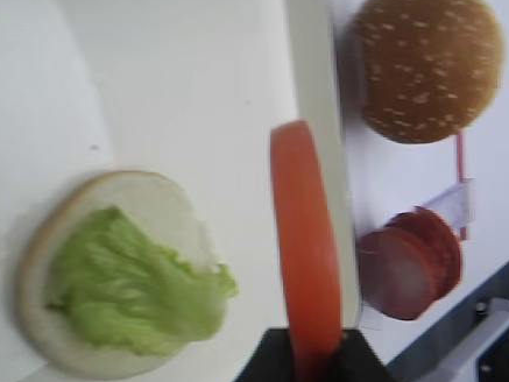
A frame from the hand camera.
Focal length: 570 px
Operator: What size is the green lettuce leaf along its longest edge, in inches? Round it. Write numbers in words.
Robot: three inches
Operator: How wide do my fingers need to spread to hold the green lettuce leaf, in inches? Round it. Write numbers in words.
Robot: two inches
